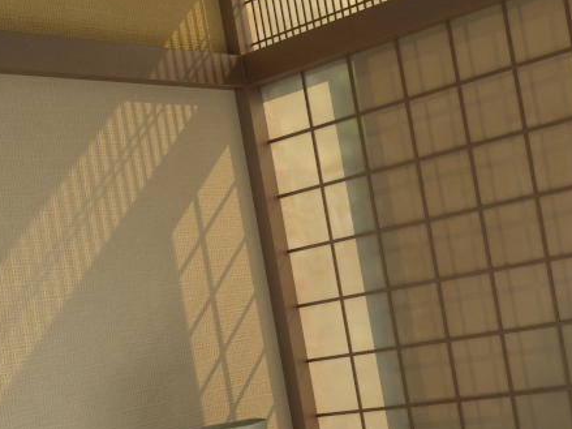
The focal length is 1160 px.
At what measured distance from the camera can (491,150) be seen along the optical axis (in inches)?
178

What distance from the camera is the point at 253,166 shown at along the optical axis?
5217 mm

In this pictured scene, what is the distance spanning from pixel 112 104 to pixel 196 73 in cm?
46

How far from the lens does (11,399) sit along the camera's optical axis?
4068 mm

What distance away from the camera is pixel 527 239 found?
4.44 m

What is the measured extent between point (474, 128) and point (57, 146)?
5.28ft

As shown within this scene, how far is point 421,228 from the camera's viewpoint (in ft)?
15.6

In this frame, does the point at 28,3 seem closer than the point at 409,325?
Yes

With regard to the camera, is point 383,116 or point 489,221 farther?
point 383,116

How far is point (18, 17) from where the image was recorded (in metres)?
4.44

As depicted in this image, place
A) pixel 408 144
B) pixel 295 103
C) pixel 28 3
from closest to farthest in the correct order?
1. pixel 28 3
2. pixel 408 144
3. pixel 295 103

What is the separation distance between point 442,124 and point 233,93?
41.8 inches

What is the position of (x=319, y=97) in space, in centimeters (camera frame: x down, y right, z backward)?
(-50, 15, -507)

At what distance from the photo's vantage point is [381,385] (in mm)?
4913

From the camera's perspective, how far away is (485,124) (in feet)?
14.9

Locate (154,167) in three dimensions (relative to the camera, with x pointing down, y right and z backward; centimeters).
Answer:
(-19, -54, -481)

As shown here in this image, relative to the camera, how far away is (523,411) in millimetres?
4471

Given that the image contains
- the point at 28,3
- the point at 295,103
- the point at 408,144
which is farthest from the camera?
the point at 295,103

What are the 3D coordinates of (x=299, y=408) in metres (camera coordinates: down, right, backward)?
(0.86, 0.06, -5.10)

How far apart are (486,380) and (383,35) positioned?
1.45 m

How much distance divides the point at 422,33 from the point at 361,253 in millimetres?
954

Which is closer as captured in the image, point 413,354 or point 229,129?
point 413,354

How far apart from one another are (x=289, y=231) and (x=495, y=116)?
1.16 m
